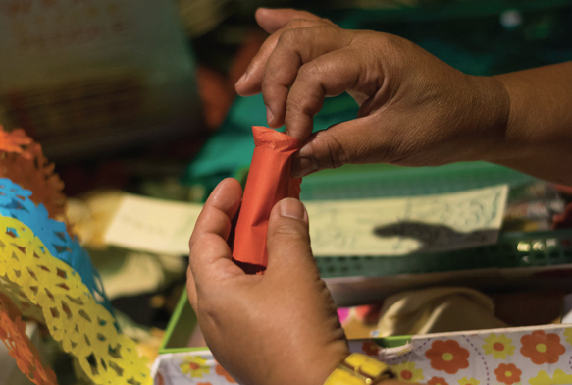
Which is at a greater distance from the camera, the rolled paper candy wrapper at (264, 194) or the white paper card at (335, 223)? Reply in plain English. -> Of the rolled paper candy wrapper at (264, 194) and the white paper card at (335, 223), the more remote from the camera is the white paper card.
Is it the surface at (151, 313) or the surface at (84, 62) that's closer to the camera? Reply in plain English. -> Comparing the surface at (151, 313) and the surface at (84, 62), the smaller distance from the camera belongs to the surface at (151, 313).
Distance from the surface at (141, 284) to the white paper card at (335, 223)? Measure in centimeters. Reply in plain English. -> The vector from the white paper card at (335, 223) to the surface at (141, 284) has a length of 16.1cm.
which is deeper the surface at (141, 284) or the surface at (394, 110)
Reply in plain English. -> Depth comparison of the surface at (141, 284) and the surface at (394, 110): the farther is the surface at (141, 284).
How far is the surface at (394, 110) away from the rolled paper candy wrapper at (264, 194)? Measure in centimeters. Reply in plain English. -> Going straight from the surface at (394, 110) to the rolled paper candy wrapper at (264, 194) covers 9.1cm.
